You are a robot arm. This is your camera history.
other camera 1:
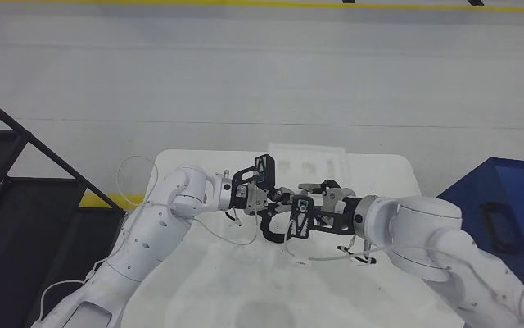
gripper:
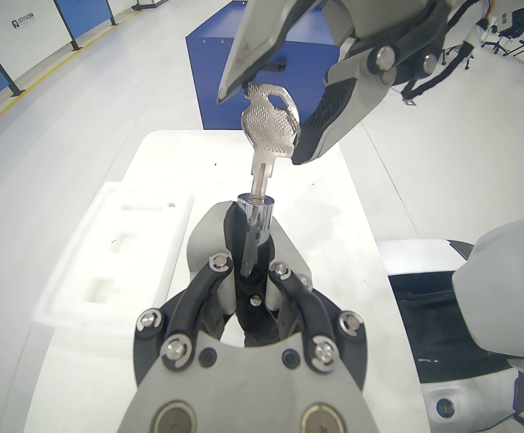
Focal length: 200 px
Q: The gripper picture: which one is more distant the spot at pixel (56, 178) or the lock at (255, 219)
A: Of the spot at pixel (56, 178) and the lock at (255, 219), the one with the larger depth is the spot at pixel (56, 178).
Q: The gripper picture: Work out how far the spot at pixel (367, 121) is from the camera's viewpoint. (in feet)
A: Measured from the camera, the spot at pixel (367, 121) is 5.8ft away.
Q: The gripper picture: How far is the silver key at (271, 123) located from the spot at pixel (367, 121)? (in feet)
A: The real-world distance between the silver key at (271, 123) and the spot at pixel (367, 121) is approximately 7.2ft.
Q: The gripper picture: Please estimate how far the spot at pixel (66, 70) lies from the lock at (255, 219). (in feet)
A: The spot at pixel (66, 70) and the lock at (255, 219) sit about 13.2ft from each other.
